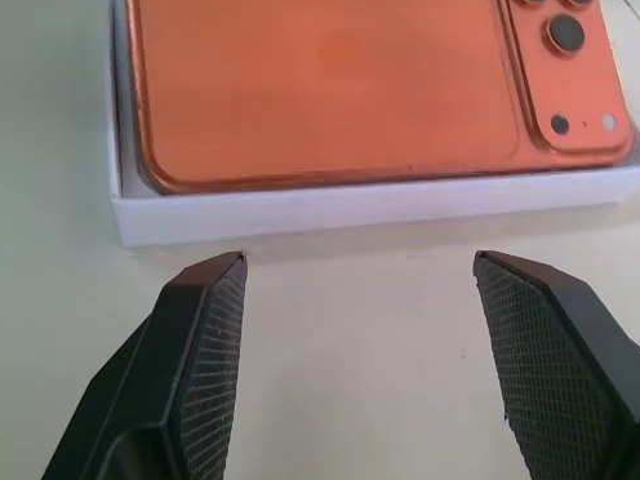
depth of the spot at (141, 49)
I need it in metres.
It's about 0.137 m away.
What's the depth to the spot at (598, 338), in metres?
Depth: 0.065 m.
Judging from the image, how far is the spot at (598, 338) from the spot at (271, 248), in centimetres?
Estimated: 10.1 cm.
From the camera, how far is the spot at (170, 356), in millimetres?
Estimated at 65 mm.
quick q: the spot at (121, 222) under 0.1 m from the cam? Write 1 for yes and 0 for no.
0
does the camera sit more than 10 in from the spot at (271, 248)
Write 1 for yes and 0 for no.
0
